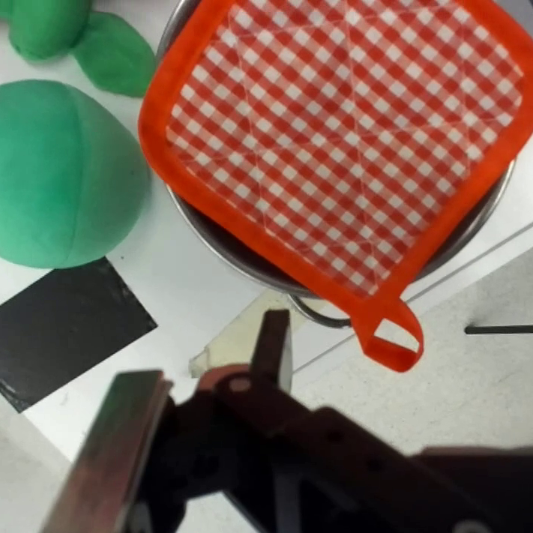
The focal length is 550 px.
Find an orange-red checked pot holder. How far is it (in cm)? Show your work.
Pixel: (344, 136)
Endpoints: (170, 47), (480, 204)
Span in the image = sqrt((480 - 170)**2 + (204 - 47)**2) = 347 px
Real span ~ 11.2 cm
Distance = focal length * real span / span in the image = 550 * 11.2 / 347 = 17.8 cm
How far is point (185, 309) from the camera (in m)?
0.262
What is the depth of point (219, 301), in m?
0.262
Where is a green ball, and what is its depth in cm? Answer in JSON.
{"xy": [48, 175], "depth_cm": 18.3}
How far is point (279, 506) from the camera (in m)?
0.098
